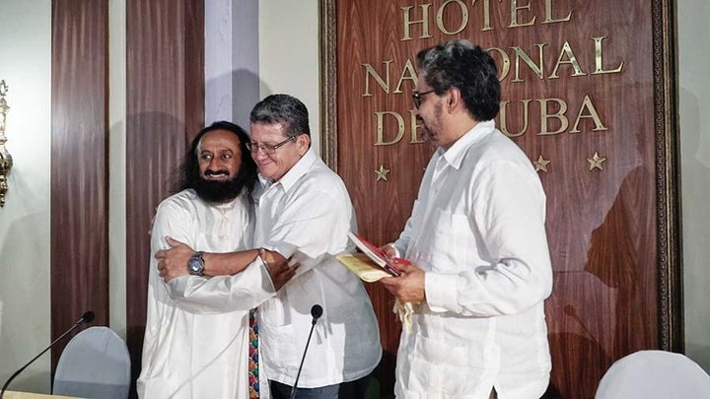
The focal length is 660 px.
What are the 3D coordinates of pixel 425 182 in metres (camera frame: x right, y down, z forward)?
(0.21, -0.05, 1.97)

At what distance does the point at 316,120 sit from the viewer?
10.8 feet

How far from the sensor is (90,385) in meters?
2.77

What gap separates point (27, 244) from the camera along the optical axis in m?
3.66

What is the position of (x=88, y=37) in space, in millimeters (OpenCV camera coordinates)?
(-1400, -849, 3438)

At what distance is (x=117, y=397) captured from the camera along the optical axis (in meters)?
2.74

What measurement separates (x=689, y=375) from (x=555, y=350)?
872 millimetres

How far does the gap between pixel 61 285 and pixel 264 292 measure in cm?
188

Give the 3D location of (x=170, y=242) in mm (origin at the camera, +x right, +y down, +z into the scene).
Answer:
(-645, 151, 2287)

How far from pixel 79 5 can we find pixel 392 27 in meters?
1.69

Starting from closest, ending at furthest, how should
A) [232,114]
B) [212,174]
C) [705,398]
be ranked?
[705,398], [212,174], [232,114]

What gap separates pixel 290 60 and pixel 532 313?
2.10m

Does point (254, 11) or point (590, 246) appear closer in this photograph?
point (590, 246)

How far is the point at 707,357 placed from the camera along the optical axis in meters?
2.64

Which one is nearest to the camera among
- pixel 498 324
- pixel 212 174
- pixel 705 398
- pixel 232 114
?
pixel 498 324

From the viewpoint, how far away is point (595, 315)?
2.83 metres

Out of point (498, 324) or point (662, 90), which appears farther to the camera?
point (662, 90)

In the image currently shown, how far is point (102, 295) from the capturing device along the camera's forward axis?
3.36 m

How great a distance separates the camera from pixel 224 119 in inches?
130

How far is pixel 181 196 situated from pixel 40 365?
1.80 meters

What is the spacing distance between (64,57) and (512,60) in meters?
2.34

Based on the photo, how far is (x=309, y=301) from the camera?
2211mm
